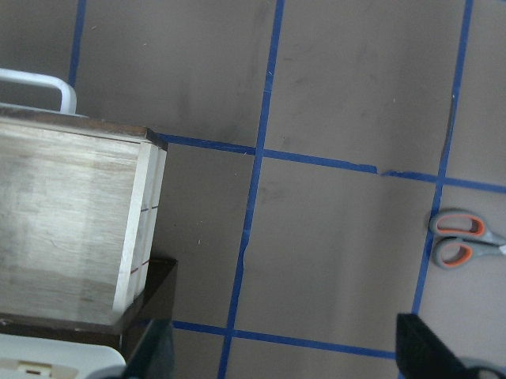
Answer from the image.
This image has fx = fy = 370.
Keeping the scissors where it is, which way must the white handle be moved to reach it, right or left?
right
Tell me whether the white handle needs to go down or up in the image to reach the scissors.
down
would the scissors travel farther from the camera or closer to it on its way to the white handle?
closer
